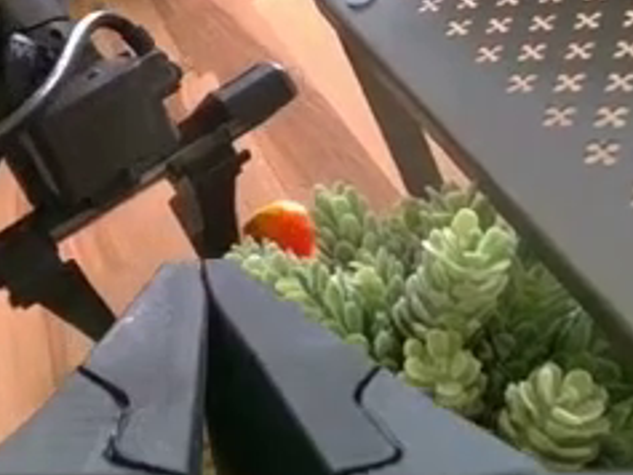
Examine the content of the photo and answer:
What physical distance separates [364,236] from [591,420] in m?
0.074

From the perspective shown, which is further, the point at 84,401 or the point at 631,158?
the point at 631,158

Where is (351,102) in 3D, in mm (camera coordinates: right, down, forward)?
(16, -71, 461)

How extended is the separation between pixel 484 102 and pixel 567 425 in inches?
3.41

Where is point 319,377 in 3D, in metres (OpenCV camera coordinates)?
(0.000, 0.012, 0.076)

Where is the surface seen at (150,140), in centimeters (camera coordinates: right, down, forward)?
(-6.0, -3.5, 30.7)

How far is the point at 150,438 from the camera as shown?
0.207 feet

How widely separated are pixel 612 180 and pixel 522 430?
58 millimetres

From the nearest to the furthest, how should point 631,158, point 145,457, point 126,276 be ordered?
point 145,457 < point 631,158 < point 126,276

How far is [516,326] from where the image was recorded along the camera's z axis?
0.679 feet

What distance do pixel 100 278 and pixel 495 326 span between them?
11.11 inches

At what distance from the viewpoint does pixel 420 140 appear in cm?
34.6

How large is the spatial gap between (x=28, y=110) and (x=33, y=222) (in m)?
0.060

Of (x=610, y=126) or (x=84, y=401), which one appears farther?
(x=610, y=126)

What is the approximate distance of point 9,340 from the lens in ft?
1.448

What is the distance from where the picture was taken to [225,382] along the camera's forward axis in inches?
3.48

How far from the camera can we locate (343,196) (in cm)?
23.7

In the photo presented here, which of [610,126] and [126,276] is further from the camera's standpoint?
[126,276]

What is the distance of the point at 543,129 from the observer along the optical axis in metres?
0.219

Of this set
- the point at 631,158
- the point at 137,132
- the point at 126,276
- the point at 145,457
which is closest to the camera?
the point at 145,457

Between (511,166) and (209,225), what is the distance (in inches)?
7.03

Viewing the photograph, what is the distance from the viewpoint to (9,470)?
5.7 centimetres

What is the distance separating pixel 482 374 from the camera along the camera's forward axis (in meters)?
0.199
